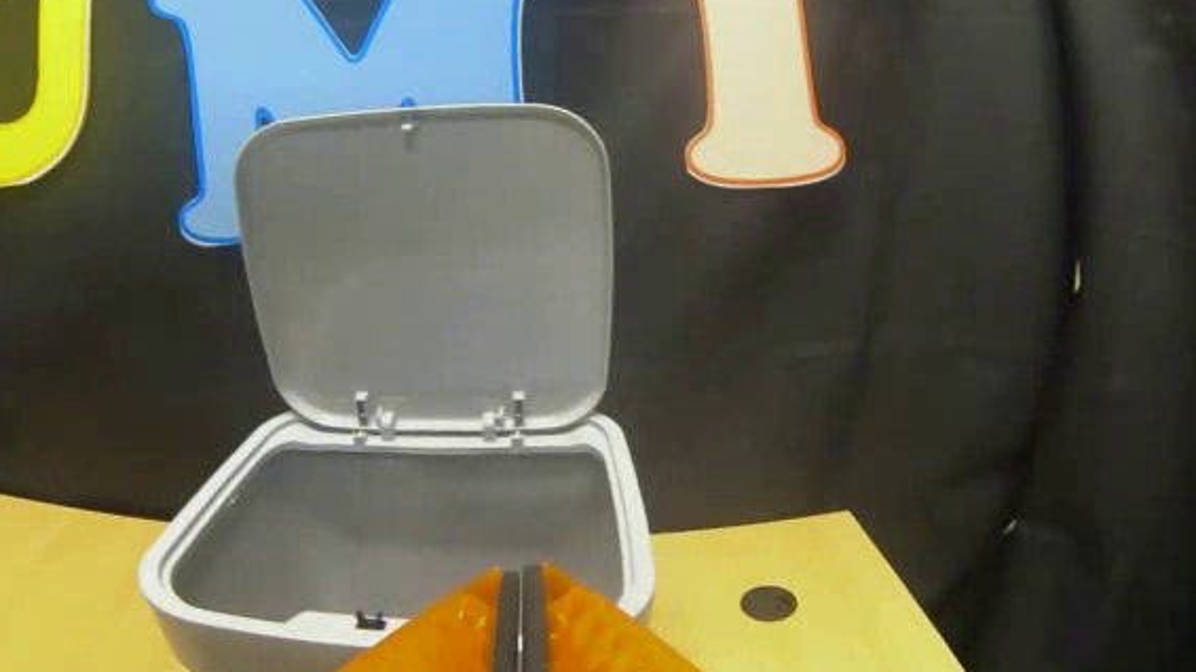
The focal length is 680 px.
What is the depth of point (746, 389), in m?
0.65
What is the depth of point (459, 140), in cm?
32.9
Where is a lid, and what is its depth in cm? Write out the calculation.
Position in the image: (419, 212)
Edges: (247, 273), (611, 265)
Size in pixels = √((611 - 247)² + (273 - 265)²) = 364 px
Real size ≈ 19.7 cm
Depth = focal length · real size / size in pixels = 680 · 19.7 / 364 = 36.8 cm
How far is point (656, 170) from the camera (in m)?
0.59
